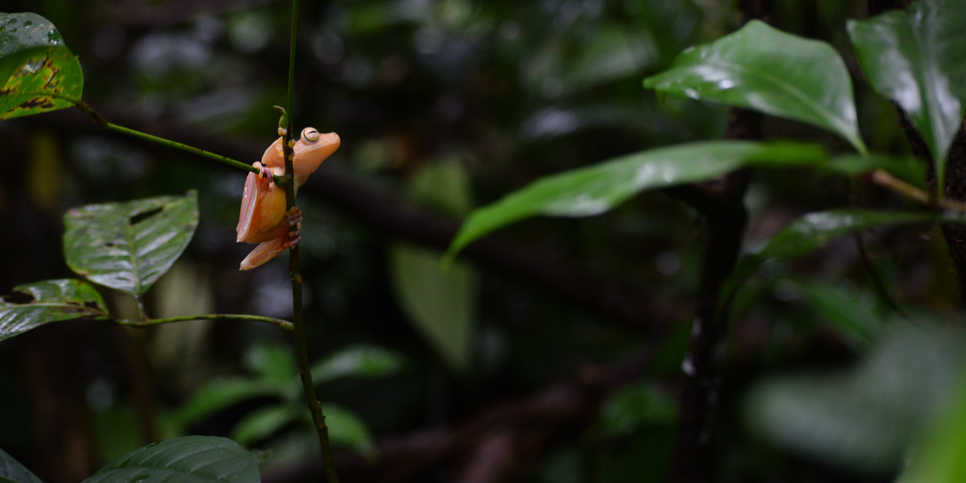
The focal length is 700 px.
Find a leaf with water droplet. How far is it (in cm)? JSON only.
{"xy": [768, 78], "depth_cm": 23.5}
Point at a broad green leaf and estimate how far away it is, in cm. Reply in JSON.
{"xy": [630, 182], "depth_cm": 20.6}
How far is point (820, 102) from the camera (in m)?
0.23
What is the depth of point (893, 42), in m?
0.23
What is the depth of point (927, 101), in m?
0.22
